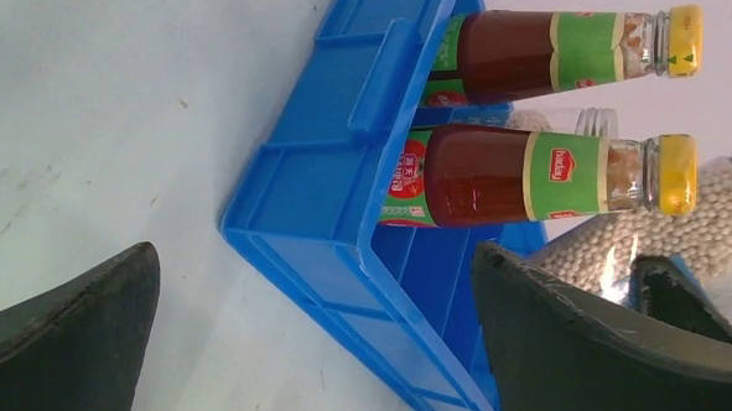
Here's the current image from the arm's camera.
Hey, is the blue tray at [377, 277] within 4.7 cm of your fingertips right now? (yes/no)
no
